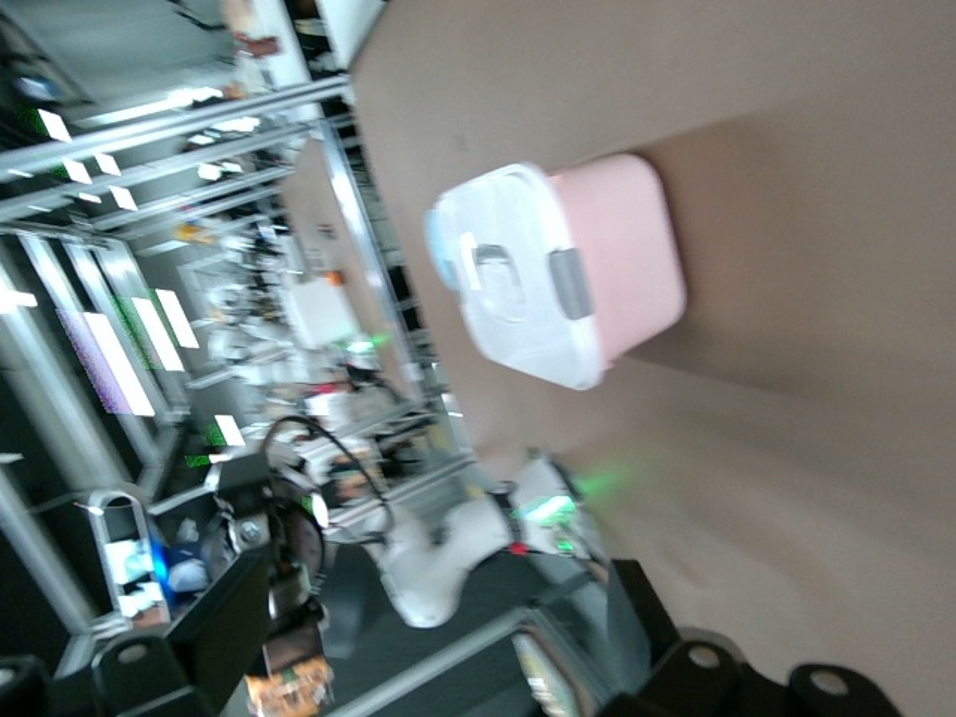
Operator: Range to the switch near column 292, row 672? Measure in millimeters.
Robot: 352 millimeters.
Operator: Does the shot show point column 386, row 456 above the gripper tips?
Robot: Yes.
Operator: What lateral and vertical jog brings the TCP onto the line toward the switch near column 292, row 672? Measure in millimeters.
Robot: Left by 104 millimeters and down by 153 millimeters.
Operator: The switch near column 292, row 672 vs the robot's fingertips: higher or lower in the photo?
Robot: Lower.
